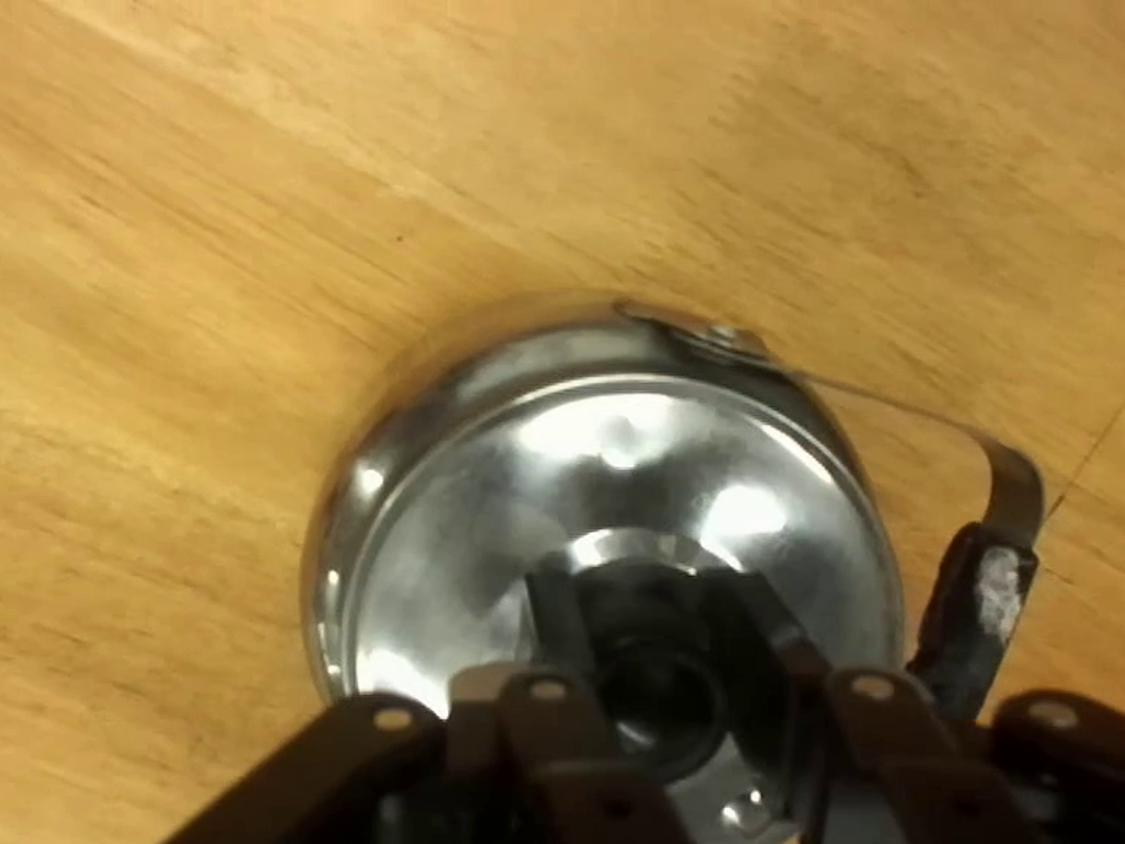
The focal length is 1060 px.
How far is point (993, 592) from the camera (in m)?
0.19
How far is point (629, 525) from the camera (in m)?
0.17
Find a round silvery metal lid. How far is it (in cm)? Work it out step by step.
Position in the image: (598, 447)
Endpoints: (312, 530), (859, 472)
Apparent size = sqrt((859 - 312)^2 + (530 - 472)^2) = 550 px
Physical size: about 9.2 cm
Distance = focal length * physical size / apparent size = 1060 * 9.2 / 550 = 17.7 cm
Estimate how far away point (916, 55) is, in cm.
22.3
